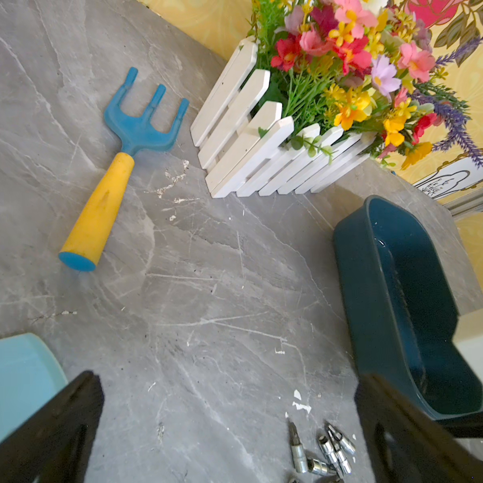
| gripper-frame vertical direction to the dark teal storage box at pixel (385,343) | down |
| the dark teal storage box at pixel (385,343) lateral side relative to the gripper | right |
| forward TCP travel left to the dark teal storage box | 141 millimeters |
